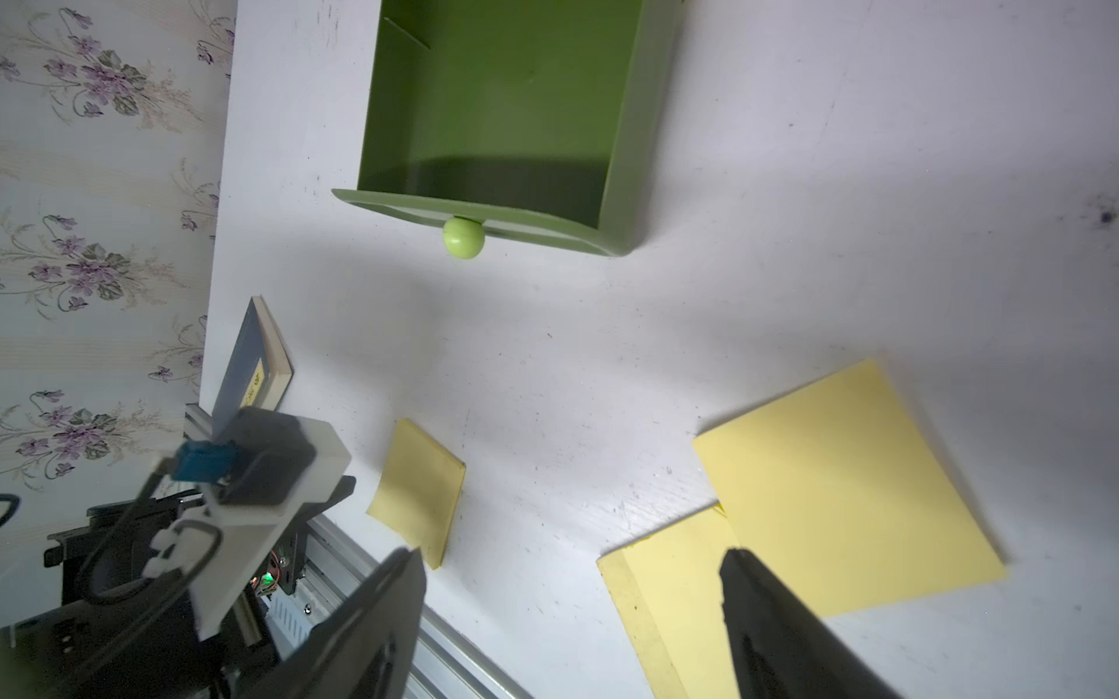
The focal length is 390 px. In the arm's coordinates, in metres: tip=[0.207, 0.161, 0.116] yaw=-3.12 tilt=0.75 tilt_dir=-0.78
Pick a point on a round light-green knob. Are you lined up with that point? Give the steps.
Round light-green knob: pixel (464, 236)
Where the gripper would land if lowered vertically: (691, 470)
Offset right in the picture ≈ -0.110 m
Offset up in the picture ≈ 0.113 m
Picture right, in the arm's axes = (cos(yaw), sin(yaw)) = (cos(-3.12), sin(-3.12)) = (-1.000, -0.022)
Picture up, in the arm's axes = (-sin(yaw), cos(yaw)) = (0.022, -1.000)
Move = offset right * picture right + offset up * picture up = -0.110 * (-1.000, -0.022) + 0.113 * (0.022, -1.000) = (0.112, -0.111) m
Target = tip + move = (0.207, 0.161) + (0.112, -0.111) = (0.319, 0.050) m
Length of the move = sqrt(0.112^2 + (-0.111)^2) = 0.158 m
Lined up (within 0.02 m)? 0.158 >= 0.02, so no
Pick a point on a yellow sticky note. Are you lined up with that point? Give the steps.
Yellow sticky note: pixel (841, 501)
Where the gripper would land if lowered vertically: (691, 470)
Offset right in the picture ≈ 0.060 m
Offset up in the picture ≈ -0.002 m
Picture right, in the arm's axes = (cos(yaw), sin(yaw)) = (cos(-3.12), sin(-3.12)) = (-1.000, -0.022)
Picture up, in the arm's axes = (-sin(yaw), cos(yaw)) = (0.022, -1.000)
Move = offset right * picture right + offset up * picture up = 0.060 * (-1.000, -0.022) + (-0.002) * (0.022, -1.000) = (-0.060, 0.001) m
Target = tip + move = (0.207, 0.161) + (-0.060, 0.001) = (0.147, 0.162) m
Length of the move = sqrt((-0.060)^2 + 0.001^2) = 0.060 m
Lined up (within 0.02 m)? 0.060 >= 0.02, so no
